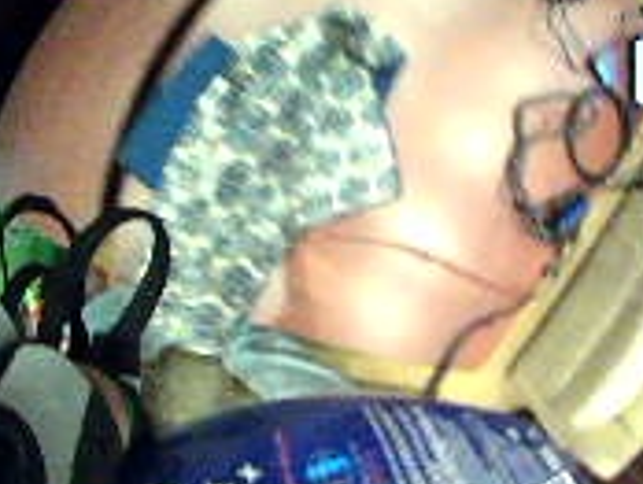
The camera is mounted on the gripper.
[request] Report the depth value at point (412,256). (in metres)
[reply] 0.364 metres
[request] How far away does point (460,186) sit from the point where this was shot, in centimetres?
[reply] 34.0 centimetres
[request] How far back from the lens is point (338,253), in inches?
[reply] 14.0 inches
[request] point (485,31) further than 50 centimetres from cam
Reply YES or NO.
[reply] NO
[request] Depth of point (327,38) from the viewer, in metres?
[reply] 0.264 metres
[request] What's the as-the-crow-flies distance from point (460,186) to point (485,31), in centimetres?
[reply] 20.7 centimetres
